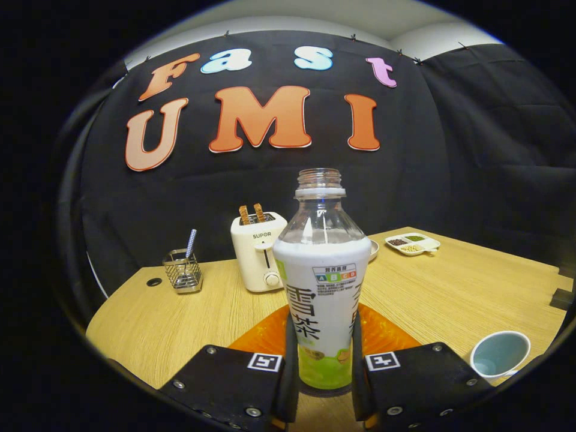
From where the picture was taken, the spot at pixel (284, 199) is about 0.634 m away.
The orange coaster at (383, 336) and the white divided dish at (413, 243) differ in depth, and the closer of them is the orange coaster.
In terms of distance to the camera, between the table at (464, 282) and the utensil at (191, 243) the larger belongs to the utensil.
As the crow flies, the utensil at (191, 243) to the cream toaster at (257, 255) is 0.200 m.
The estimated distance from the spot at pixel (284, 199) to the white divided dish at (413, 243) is 0.437 m.
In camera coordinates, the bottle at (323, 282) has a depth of 0.084 m.
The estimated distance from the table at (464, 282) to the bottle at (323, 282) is 0.404 m.
